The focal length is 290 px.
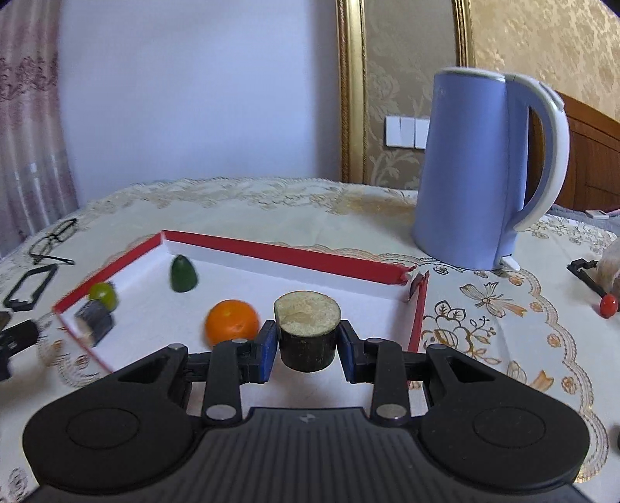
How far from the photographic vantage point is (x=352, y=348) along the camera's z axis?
99mm

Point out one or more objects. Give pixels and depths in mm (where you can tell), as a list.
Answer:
- blue electric kettle (481, 170): 258 mm
- small red fruit (608, 306)

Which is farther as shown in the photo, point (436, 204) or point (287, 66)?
point (287, 66)

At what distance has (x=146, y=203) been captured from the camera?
0.573 m

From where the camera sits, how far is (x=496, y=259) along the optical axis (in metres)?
0.291

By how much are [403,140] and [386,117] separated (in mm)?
84

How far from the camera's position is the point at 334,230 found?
1.321 feet

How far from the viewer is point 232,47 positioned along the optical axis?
0.742 meters

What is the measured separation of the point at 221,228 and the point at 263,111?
606 mm

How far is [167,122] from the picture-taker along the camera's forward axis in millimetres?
881

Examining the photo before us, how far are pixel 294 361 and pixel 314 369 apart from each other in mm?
10

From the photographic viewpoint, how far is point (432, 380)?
7.3cm

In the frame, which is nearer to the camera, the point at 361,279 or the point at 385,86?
the point at 361,279

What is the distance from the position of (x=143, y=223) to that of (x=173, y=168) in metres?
0.598

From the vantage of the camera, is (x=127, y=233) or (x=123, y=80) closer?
(x=127, y=233)

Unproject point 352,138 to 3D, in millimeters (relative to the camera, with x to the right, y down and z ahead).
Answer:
(130, -343, 772)

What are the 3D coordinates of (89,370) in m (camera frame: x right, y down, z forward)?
(-0.194, 0.099, 0.190)

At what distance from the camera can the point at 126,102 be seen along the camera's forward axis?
0.838 metres
